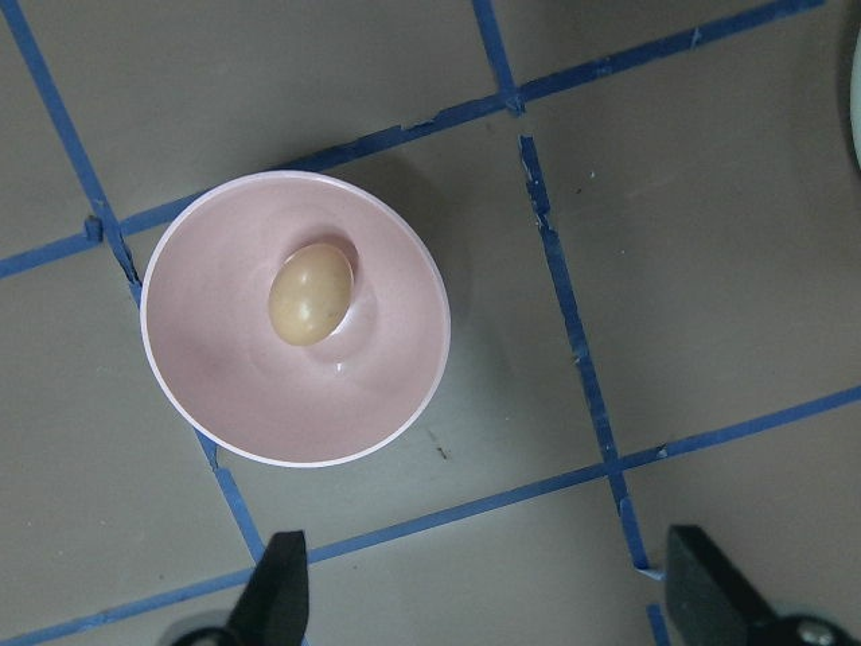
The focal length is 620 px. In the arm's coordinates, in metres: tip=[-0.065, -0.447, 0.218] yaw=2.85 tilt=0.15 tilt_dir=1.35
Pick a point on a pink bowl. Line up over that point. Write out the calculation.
Pink bowl: at (320, 404)
Spot straight below the gripper: (450, 327)
Offset right in the image ≈ -0.075 m
Offset up in the image ≈ -0.037 m
Image right, in the arm's axes = (cos(yaw), sin(yaw)) = (cos(2.85), sin(2.85)) = (-0.958, 0.287)
Image up, in the arm's axes = (-sin(yaw), cos(yaw)) = (-0.287, -0.958)
Move = offset right × image right + offset up × image up = -0.075 × (-0.958, 0.287) + (-0.037) × (-0.287, -0.958) = (0.082, 0.014) m
New position = tip + move = (-0.065, -0.447) + (0.082, 0.014) = (0.017, -0.433) m
Length of the move = √(0.082² + 0.014²) = 0.083 m
Lined up before the move (within 0.02 m)? 0.083 ≥ 0.02, so no
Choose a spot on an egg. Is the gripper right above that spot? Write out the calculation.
Egg: at (312, 285)
Spot straight below the gripper: (450, 327)
Offset right in the image ≈ -0.073 m
Offset up in the image ≈ 0.034 m
Image right, in the arm's axes = (cos(yaw), sin(yaw)) = (cos(2.85), sin(2.85)) = (-0.958, 0.287)
Image up, in the arm's axes = (-sin(yaw), cos(yaw)) = (-0.287, -0.958)
Move = offset right × image right + offset up × image up = -0.073 × (-0.958, 0.287) + 0.034 × (-0.287, -0.958) = (0.060, -0.054) m
New position = tip + move = (-0.065, -0.447) + (0.060, -0.054) = (-0.005, -0.501) m
Length of the move = √(0.060² + (-0.054)²) = 0.081 m
Lined up (within 0.02 m)? 0.081 ≥ 0.02, so no
